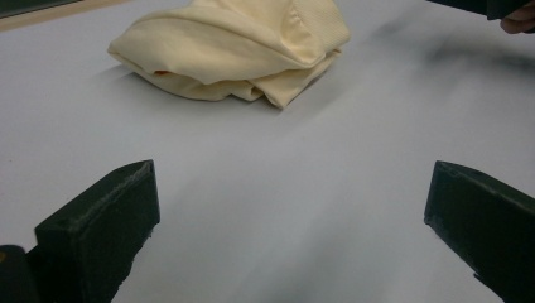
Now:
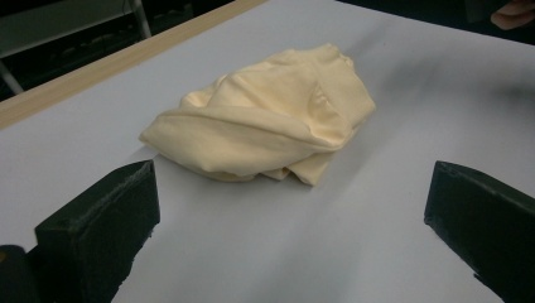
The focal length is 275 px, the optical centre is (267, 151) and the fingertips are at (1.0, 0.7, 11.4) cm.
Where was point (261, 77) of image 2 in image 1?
out of view
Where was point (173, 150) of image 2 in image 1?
[140, 55]
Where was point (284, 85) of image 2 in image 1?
[259, 1]
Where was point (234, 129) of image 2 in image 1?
[201, 29]
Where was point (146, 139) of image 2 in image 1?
[117, 51]
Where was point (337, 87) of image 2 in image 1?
[312, 10]
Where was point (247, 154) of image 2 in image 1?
[214, 57]
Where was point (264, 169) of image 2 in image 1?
[231, 77]
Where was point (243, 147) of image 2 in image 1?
[210, 49]
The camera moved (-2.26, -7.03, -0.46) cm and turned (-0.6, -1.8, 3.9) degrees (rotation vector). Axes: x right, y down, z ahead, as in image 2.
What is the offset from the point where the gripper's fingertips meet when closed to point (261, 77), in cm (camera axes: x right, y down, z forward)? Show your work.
Match in image 1: out of view, so can't triangulate
Depth ≈ 22.8 cm
Right of the camera = (x - centre x) * depth / focal length = (261 - 267) * 22.8 / 275 = -0.5 cm
Down from the camera = (y - centre y) * depth / focal length = (77 - 151) * 22.8 / 275 = -6.1 cm
Offset = (right, down, depth) - fingertips = (-0.5, -6.1, 22.8) - (1.0, 0.7, 11.4) = (-1.5, -6.8, 11.4) cm
Between the fingers? no
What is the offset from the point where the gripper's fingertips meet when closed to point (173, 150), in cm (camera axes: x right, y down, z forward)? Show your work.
Match in image 1: (140, 55)
Lens distortion: small
Corrected for the turn = (140, 55) rotated by (0.6, 1.8, -3.9) degrees = (144, 62)
Disparity in y = 62 - 150 = -88 px
Pixels from centre = 62 - 151 = -89 px
Depth = (focal length * move down - pixels from centre * move ahead) / disparity = (275 * (-7.03) - (-89) * (-0.46)) / (-88) = (-1933.25 - 40.94) / (-88) = -1974.19 / (-88) = 22.4 cm
Right of the camera = (x - centre x) * depth / focal length = (173 - 267) * 22.4 / 275 = -7.7 cm
Down from the camera = (y - centre y) * depth / focal length = (150 - 151) * 22.4 / 275 = -0.1 cm
Offset = (right, down, depth) - fingertips = (-7.7, -0.1, 22.4) - (1.0, 0.7, 11.4) = (-8.7, -0.8, 11.0) cm
Between the fingers? no
